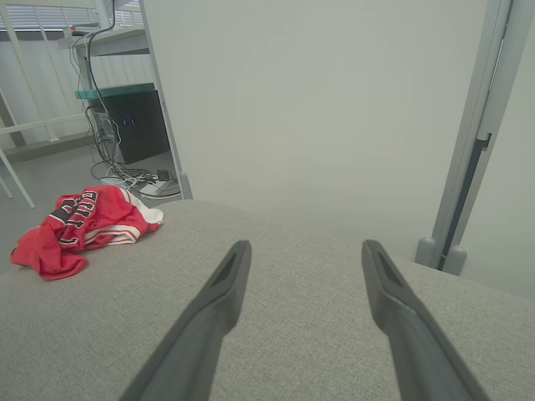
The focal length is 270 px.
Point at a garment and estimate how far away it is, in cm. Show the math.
Pixel: (81, 228)
Opposite edges: (64, 194), (93, 249)
Span in the image = √((93 − 64)² + (249 − 194)²) = 62 px
Real span ≈ 10.0 cm
Depth = focal length × real span / span in the image = 270 × 10.0 / 62 = 43.5 cm
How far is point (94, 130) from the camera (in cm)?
192.2
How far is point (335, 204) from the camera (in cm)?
79.8
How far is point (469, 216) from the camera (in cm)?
60.9
